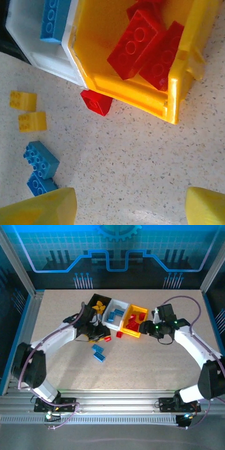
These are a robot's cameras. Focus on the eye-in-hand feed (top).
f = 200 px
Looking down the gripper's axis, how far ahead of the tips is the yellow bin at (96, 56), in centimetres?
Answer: About 16.3 cm.
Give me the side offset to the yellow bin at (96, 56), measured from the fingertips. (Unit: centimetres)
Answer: 3.7 cm to the left.
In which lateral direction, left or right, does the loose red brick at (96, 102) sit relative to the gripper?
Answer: Left.
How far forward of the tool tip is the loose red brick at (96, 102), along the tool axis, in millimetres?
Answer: About 175 mm.
